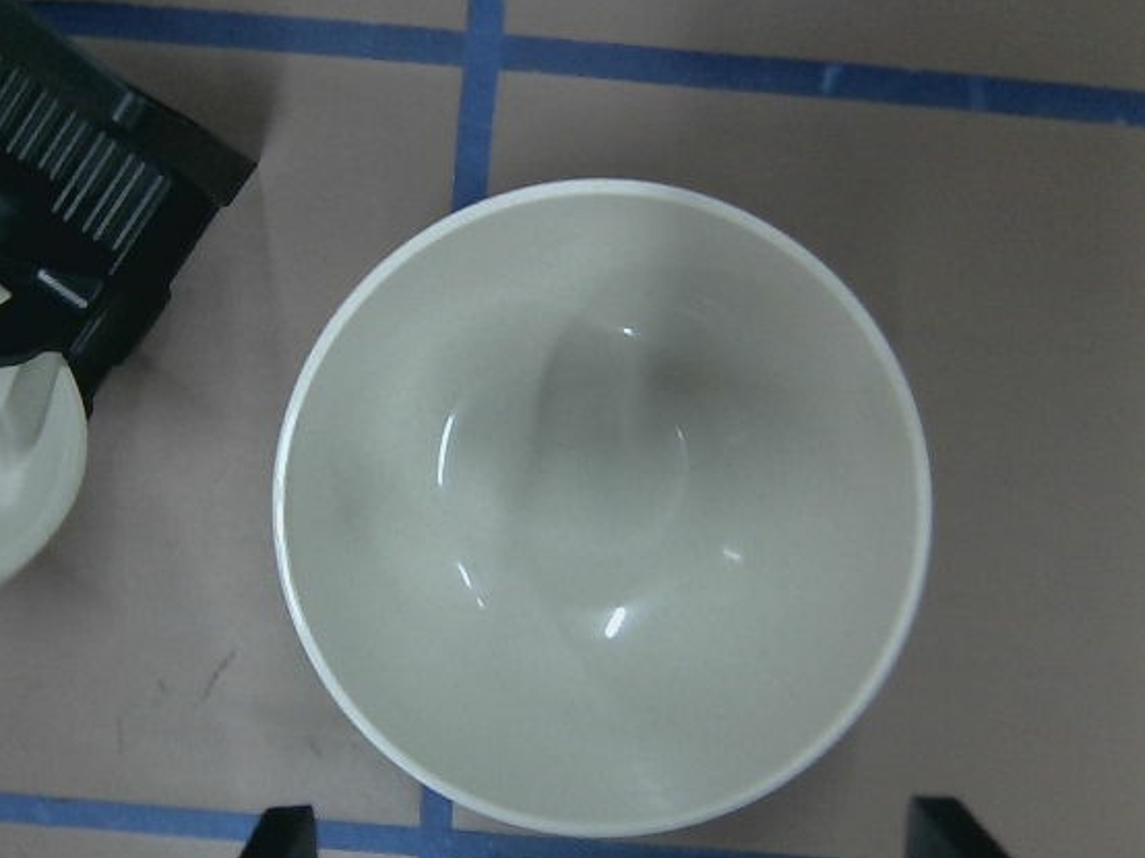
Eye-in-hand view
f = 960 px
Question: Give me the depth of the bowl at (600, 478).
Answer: 29.1 centimetres

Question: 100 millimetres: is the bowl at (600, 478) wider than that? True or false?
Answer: true

